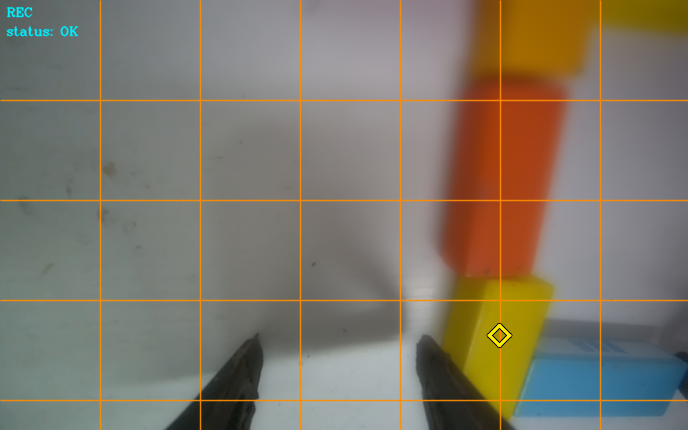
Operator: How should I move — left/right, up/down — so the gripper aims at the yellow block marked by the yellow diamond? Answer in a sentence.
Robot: Pointing the fingers straight at the yellow block marked by the yellow diamond calls for a shift of 5.8 cm right and 1.1 cm up.
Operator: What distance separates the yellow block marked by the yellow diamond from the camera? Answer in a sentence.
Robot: Seen from the camera, the yellow block marked by the yellow diamond lies at a depth of 8.8 cm.
